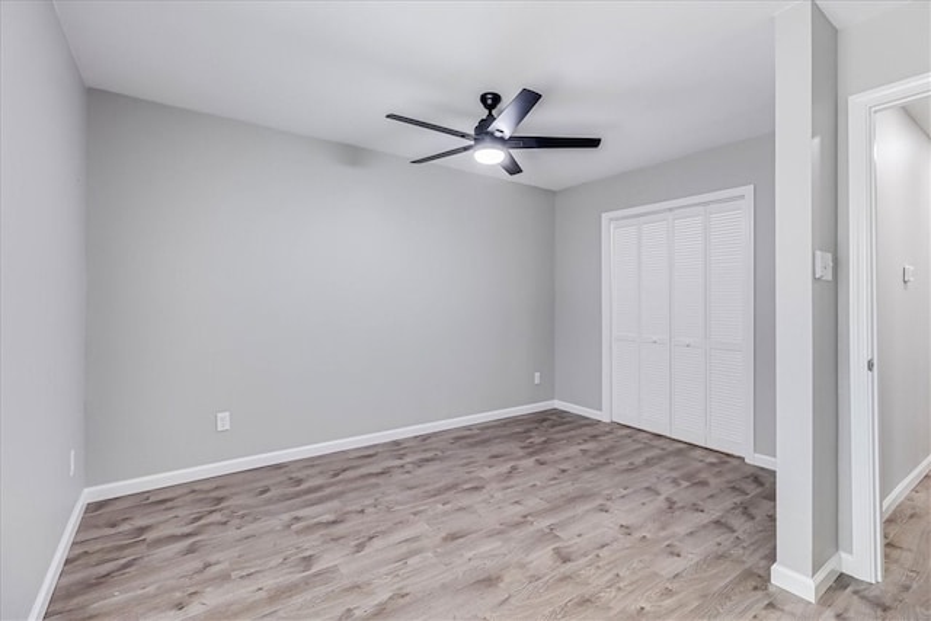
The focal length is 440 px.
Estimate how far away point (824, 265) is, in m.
1.90
